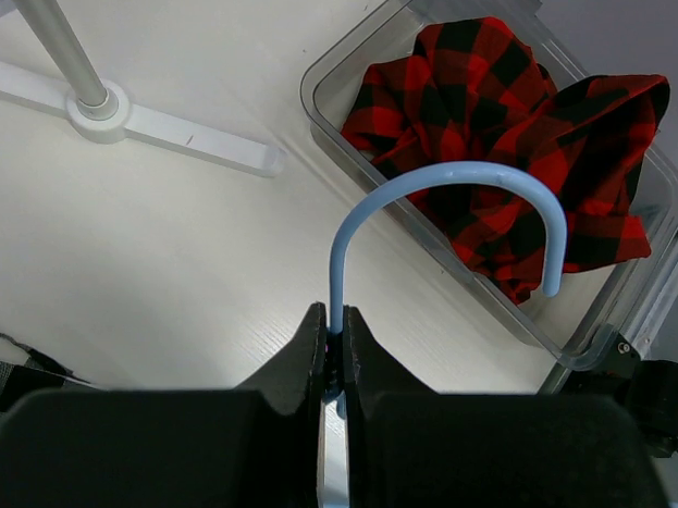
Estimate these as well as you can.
the surface at (457, 292) depth (from camera) (centimeters)	50.5
the surface at (457, 292)–the surface at (644, 21) distance (centimeters)	35.9
measured distance the surface at (150, 325) to the surface at (627, 79) (centimeters)	44.9
front-most of the surface at (303, 115), the surface at (604, 99)	surface at (604, 99)
closer: the surface at (16, 399) or the surface at (644, 21)	surface at (16, 399)
